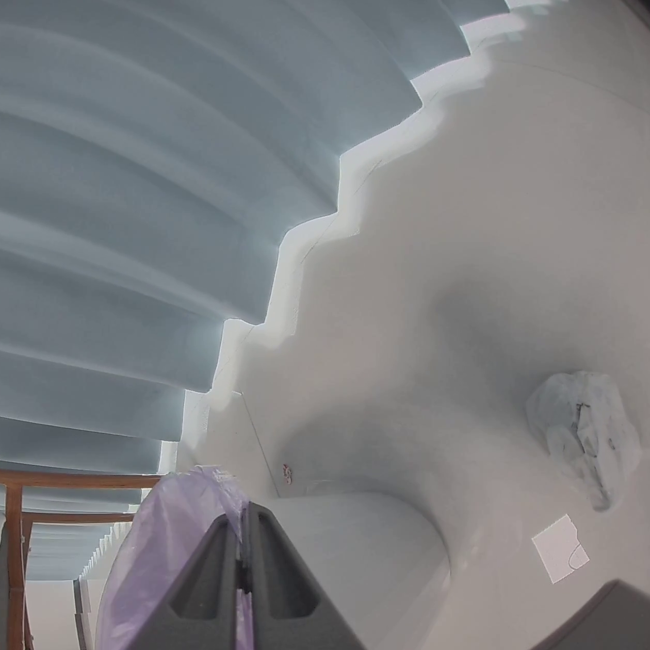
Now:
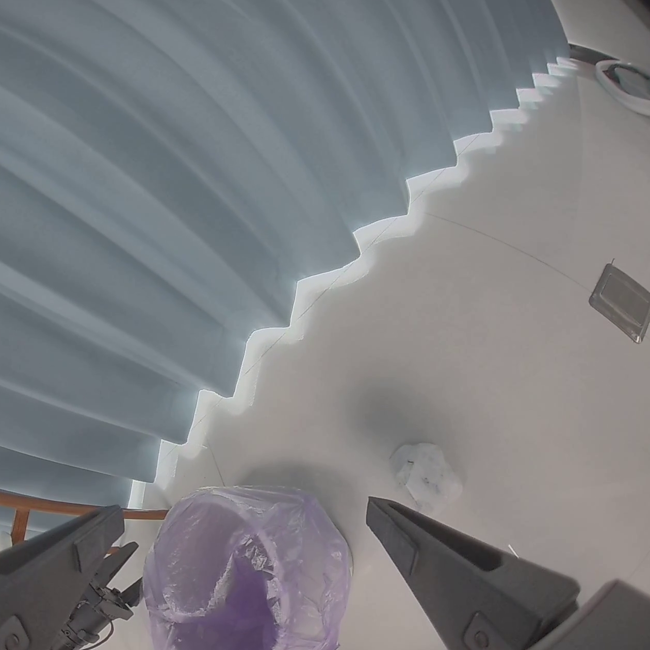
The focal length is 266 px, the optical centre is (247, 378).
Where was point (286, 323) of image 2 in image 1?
[331, 208]
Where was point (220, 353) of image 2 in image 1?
[242, 263]
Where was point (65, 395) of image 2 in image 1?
[48, 344]
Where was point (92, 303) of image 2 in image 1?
[42, 210]
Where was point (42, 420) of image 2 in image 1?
[35, 380]
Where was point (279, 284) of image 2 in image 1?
[314, 152]
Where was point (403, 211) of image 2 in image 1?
[466, 53]
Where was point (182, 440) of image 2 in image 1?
[205, 387]
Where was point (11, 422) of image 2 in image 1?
[2, 386]
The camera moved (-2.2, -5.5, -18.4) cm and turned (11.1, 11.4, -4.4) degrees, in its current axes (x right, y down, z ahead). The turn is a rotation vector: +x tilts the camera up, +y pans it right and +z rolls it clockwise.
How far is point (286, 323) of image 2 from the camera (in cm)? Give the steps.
Match in image 1: (331, 208)
Lens distortion: too large to triangulate
Estimated depth ≈ 63.0 cm
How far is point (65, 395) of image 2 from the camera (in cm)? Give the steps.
Match in image 1: (48, 344)
Lens distortion: too large to triangulate
Estimated depth ≈ 51.2 cm
